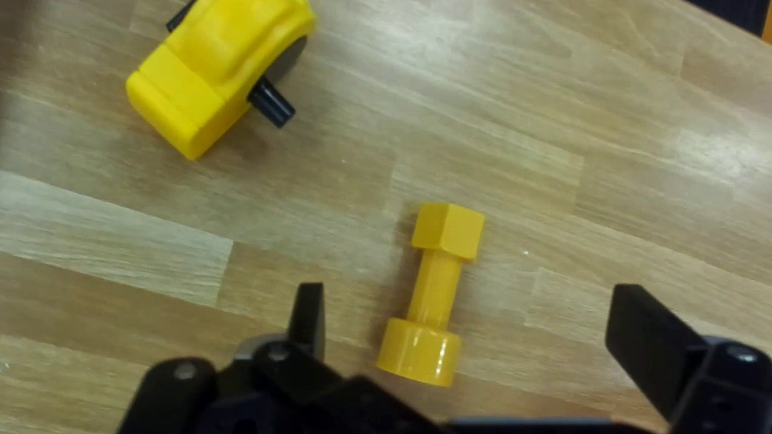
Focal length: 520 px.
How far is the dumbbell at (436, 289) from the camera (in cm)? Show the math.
Actual size ≈ 6.7 cm
Edge pixels: (412, 379), (459, 205)
Size in the image = √((459 − 412)² + (379 − 205)²) = 180 px
Distance from the camera = focal length × actual size / size in the image = 520 × 6.7 / 180 = 19.4 cm
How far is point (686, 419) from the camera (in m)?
0.09
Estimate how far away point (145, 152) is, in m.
0.20
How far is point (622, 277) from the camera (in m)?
0.24
